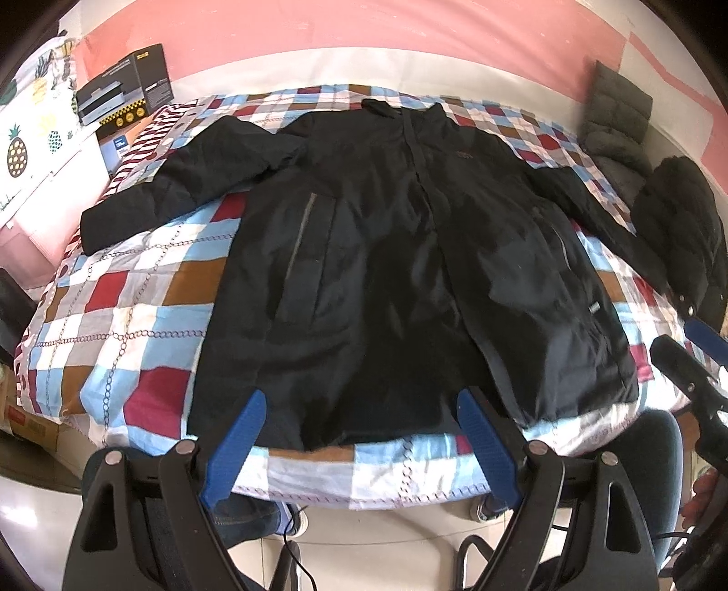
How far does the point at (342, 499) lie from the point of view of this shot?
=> Around 19.4 cm
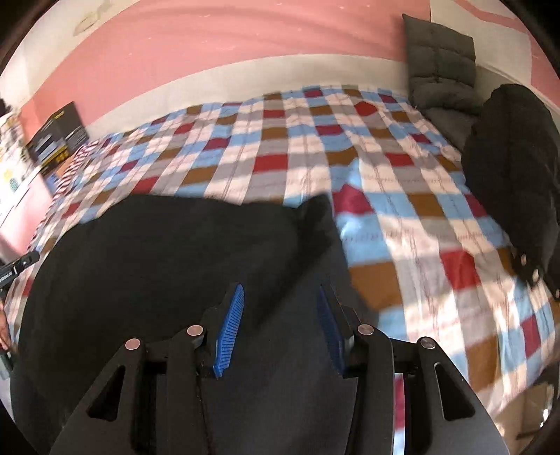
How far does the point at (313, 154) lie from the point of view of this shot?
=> Around 44.6 cm
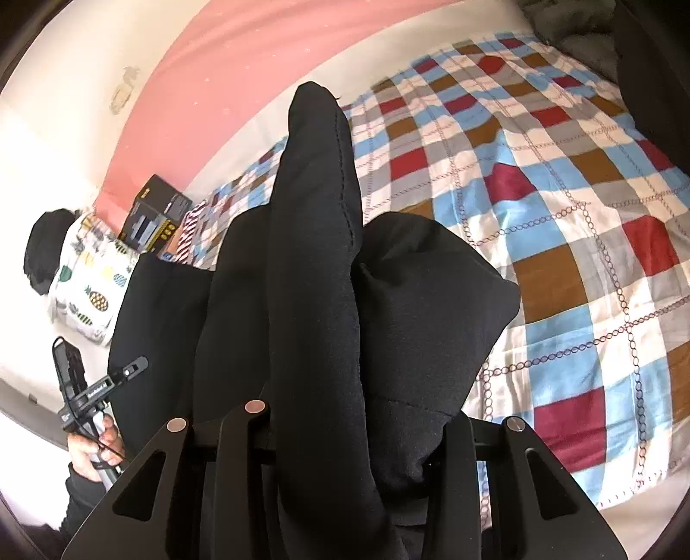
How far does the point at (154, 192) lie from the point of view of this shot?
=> Around 89.5 cm
